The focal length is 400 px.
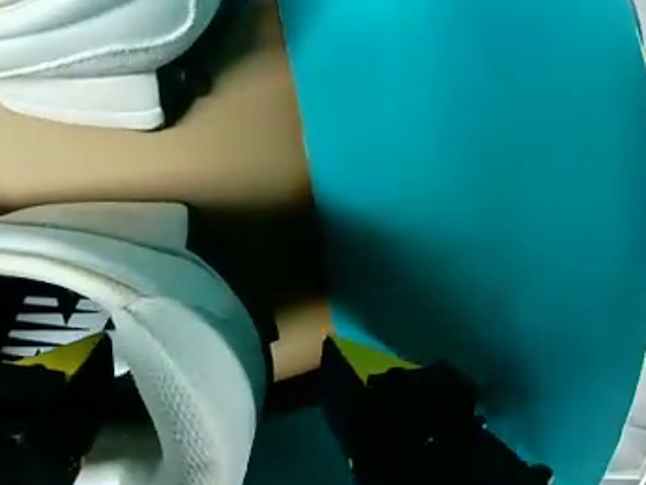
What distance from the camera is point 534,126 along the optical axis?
0.075 meters

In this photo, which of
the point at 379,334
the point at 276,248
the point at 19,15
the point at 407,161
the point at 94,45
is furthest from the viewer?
the point at 276,248

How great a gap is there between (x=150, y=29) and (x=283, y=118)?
9.2 centimetres

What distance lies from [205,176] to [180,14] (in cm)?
8.4

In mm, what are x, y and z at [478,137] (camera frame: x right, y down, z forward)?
(40, -24, 91)

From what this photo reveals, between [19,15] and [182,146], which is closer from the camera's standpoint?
[19,15]

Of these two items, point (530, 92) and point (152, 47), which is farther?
point (152, 47)

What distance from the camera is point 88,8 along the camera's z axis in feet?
0.222

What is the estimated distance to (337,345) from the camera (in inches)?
4.38

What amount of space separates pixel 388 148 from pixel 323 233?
0.220ft

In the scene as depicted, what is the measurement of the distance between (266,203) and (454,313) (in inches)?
3.90

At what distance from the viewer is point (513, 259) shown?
8.9 cm

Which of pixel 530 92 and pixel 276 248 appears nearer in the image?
pixel 530 92

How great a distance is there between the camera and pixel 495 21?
0.074 meters

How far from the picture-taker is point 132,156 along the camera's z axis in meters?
0.150

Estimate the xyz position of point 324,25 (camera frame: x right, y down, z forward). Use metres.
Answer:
(0.004, -0.082, 0.137)

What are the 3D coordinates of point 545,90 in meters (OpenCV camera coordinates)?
(0.049, -0.029, 0.070)

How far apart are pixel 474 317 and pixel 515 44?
7.0cm

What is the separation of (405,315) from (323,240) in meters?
0.063

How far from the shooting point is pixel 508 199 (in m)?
0.087

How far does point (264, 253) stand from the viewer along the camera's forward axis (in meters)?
0.179

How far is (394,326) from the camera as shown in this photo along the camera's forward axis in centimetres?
14.4

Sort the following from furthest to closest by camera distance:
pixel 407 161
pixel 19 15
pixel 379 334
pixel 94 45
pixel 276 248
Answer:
1. pixel 276 248
2. pixel 379 334
3. pixel 407 161
4. pixel 94 45
5. pixel 19 15
